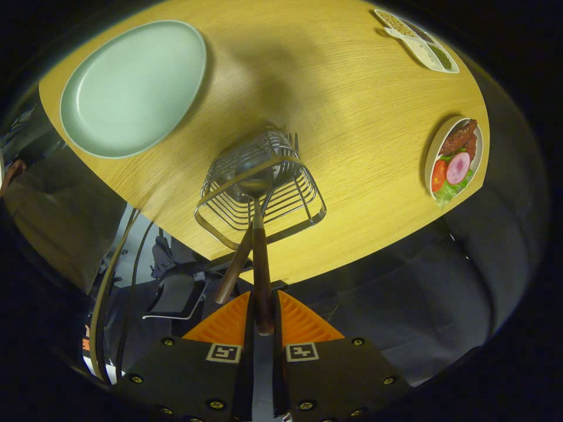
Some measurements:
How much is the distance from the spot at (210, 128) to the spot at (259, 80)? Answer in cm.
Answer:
around 8.0 cm
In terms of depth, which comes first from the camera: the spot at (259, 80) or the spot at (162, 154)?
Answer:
the spot at (259, 80)
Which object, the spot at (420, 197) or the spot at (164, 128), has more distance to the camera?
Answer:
the spot at (420, 197)
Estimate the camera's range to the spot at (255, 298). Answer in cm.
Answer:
around 12.0 cm
